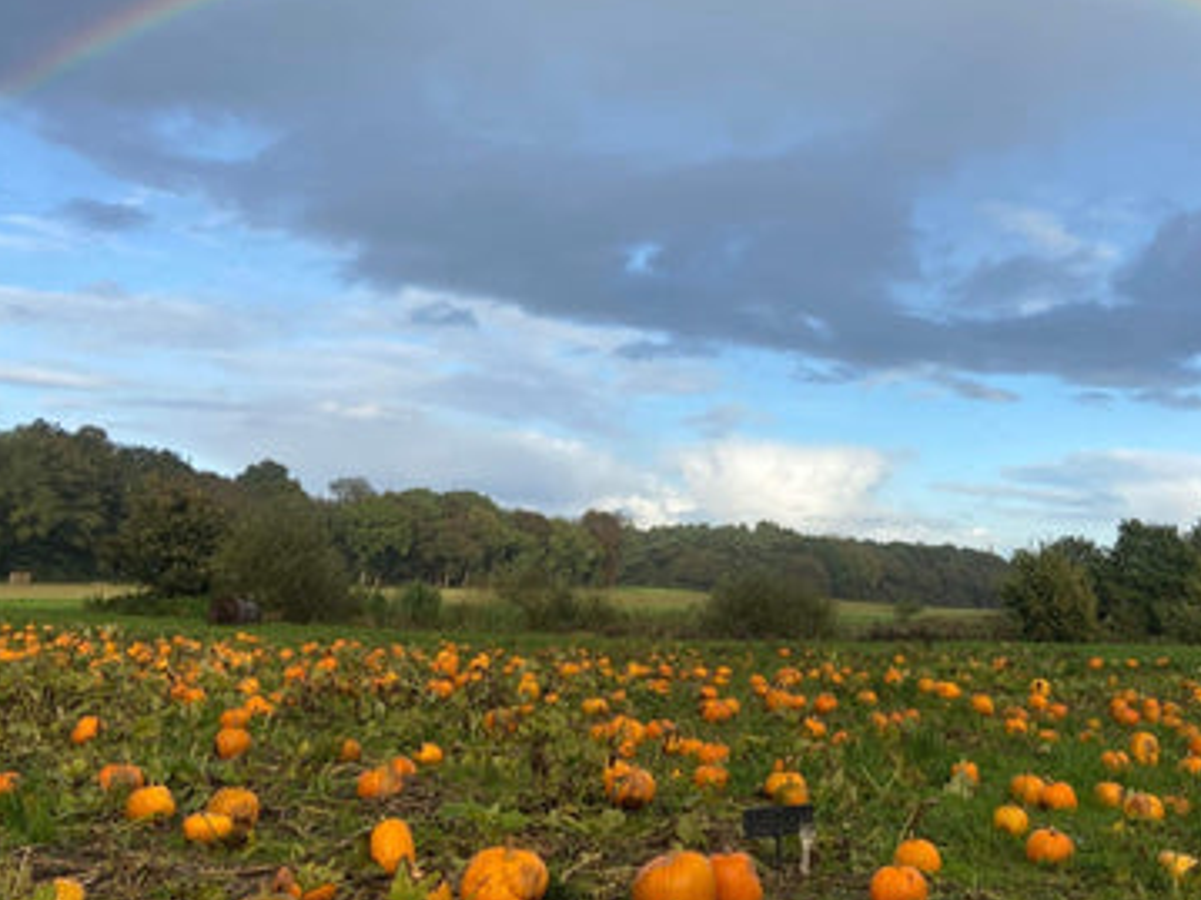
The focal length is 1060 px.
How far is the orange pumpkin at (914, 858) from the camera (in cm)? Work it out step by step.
Edges: (892, 856), (942, 856)
Actual size ≈ 22.4 cm
Size in pixels = 942 - 892 = 50 px
Distance = focal length × actual size / size in pixels = 1060 × 22.4 / 50 = 474.9 cm
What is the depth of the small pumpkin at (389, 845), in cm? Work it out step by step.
Edges: (391, 817), (391, 873)
Actual size ≈ 23.3 cm
Size in pixels = 873 - 817 = 56 px
Distance = focal length × actual size / size in pixels = 1060 × 23.3 / 56 = 441.0 cm
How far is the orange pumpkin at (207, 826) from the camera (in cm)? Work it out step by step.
Edges: (182, 828), (239, 828)
Actual size ≈ 25.9 cm
Size in pixels = 239 - 182 = 57 px
Distance = focal length × actual size / size in pixels = 1060 × 25.9 / 57 = 481.6 cm
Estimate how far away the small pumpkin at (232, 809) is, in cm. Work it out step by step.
Edges: (211, 795), (260, 816)
Actual size ≈ 25.2 cm
Size in pixels = √((260 - 211)² + (816 - 795)²) = 53 px
Distance = focal length × actual size / size in pixels = 1060 × 25.2 / 53 = 504.0 cm
